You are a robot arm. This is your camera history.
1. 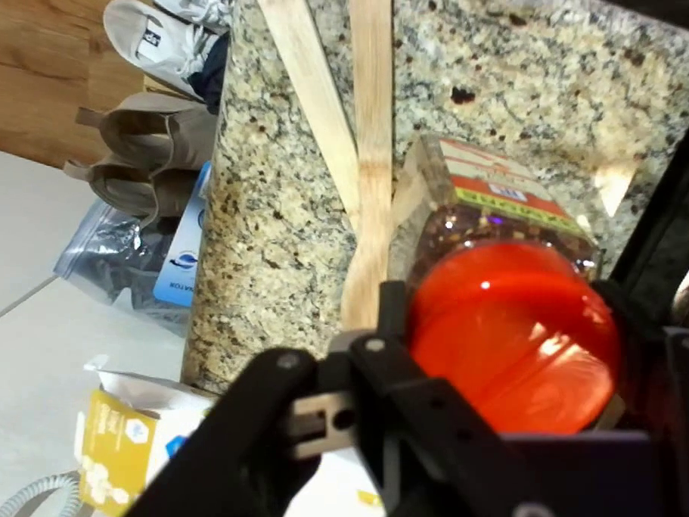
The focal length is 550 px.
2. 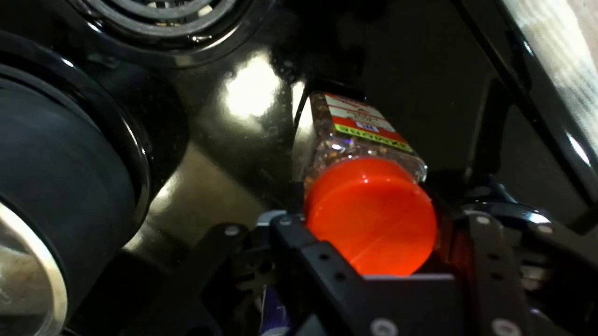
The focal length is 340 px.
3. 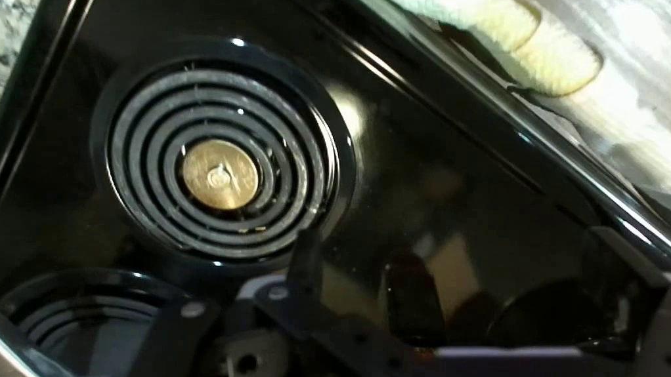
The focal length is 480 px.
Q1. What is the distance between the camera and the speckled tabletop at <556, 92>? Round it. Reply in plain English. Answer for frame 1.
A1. The distance from the camera to the speckled tabletop at <556, 92> comes out to 12 inches.

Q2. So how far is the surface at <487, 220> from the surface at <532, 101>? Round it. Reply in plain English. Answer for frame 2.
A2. The surface at <487, 220> and the surface at <532, 101> sit about 9 inches from each other.

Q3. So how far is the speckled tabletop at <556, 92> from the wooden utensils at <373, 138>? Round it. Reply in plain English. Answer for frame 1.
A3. The distance separating the speckled tabletop at <556, 92> and the wooden utensils at <373, 138> is roughly 4 inches.

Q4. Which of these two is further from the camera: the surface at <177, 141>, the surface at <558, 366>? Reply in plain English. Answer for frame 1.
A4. Measured from the camera, the farther of the surface at <177, 141> and the surface at <558, 366> is the surface at <177, 141>.

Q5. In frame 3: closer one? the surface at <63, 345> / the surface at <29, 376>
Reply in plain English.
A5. The surface at <63, 345> and the surface at <29, 376> differ in depth, and the closer of them is the surface at <29, 376>.

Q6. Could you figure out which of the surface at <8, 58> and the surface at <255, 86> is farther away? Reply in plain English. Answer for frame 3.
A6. For the surface at <8, 58> versus the surface at <255, 86>, the deeper object is the surface at <8, 58>.

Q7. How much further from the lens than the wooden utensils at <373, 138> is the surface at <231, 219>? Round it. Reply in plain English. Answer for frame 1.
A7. The extra depth of the surface at <231, 219> over the wooden utensils at <373, 138> is 2 inches.

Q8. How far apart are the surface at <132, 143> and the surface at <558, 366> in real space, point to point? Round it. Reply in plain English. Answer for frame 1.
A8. The straight-line distance between the surface at <132, 143> and the surface at <558, 366> is 27 inches.

